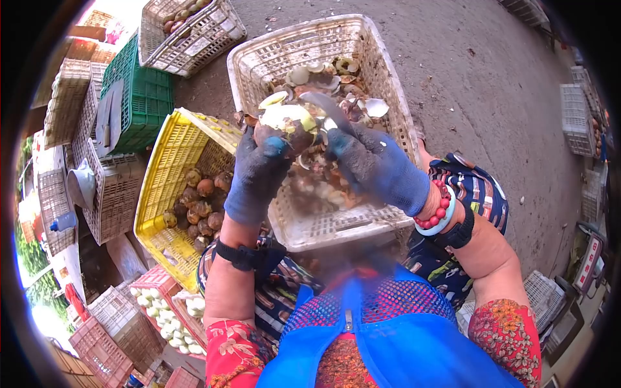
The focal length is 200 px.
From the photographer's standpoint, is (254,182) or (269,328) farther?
(269,328)

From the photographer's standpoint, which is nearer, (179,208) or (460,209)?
(460,209)

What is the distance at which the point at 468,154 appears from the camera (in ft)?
2.094

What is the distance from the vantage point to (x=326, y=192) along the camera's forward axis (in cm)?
57.2

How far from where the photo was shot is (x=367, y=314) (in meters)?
0.224

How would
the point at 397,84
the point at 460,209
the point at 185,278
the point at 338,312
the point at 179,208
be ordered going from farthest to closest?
the point at 179,208 > the point at 185,278 > the point at 397,84 > the point at 338,312 > the point at 460,209

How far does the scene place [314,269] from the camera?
780 millimetres

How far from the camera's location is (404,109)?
35.1 cm

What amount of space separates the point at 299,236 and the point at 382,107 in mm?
394

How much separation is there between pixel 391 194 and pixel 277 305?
0.299 metres

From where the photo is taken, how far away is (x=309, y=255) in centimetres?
78.6

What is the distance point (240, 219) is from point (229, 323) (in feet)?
0.541

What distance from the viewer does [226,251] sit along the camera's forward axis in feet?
0.842

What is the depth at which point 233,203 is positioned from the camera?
0.799 feet

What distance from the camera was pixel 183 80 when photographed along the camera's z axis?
0.602 metres

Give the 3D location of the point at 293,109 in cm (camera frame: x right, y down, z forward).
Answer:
(-2.7, -11.4, 21.1)

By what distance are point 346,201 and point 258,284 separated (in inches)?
14.03

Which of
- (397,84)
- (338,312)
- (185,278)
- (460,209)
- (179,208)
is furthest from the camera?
(179,208)

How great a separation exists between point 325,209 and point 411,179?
1.477ft

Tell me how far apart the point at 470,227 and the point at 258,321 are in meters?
0.387

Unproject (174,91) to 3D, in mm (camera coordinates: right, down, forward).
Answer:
(-648, -524, 614)

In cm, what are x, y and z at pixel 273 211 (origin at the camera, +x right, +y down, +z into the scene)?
(-9.7, 0.9, 43.7)
